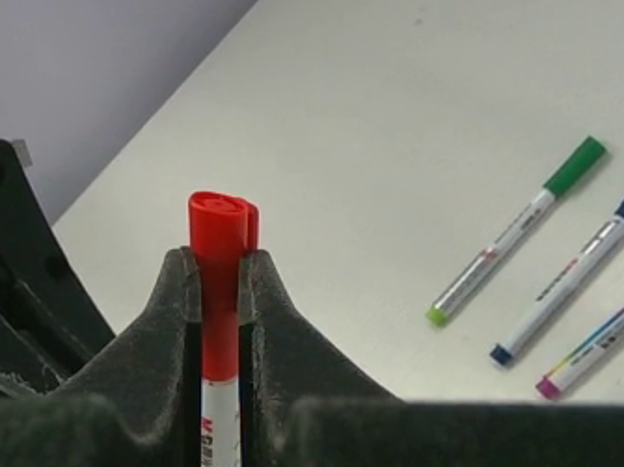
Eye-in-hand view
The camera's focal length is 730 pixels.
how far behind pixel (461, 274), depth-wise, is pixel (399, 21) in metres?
about 0.169 meters
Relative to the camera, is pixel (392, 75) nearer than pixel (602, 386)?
no
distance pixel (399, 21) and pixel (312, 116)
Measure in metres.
about 0.107 meters
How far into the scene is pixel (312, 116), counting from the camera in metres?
about 0.606 meters
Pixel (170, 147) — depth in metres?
about 0.707 meters
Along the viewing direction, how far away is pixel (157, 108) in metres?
about 0.800 meters
